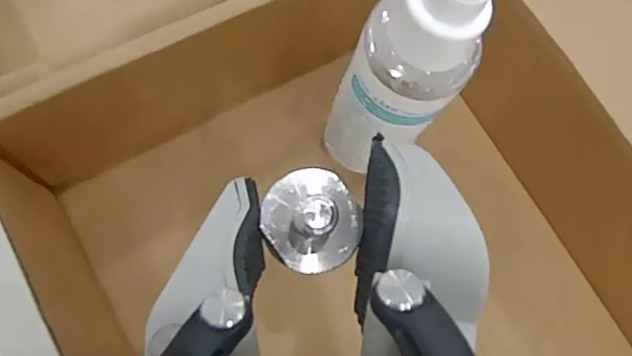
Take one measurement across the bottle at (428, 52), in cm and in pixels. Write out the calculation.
Actual size ≈ 3.8 cm
Edges: (374, 9), (466, 82)
Size in pixels = √((466 − 374)² + (82 − 9)²) = 117 px
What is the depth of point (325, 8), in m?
0.216
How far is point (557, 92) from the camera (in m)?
0.210
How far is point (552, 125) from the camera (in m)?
0.221
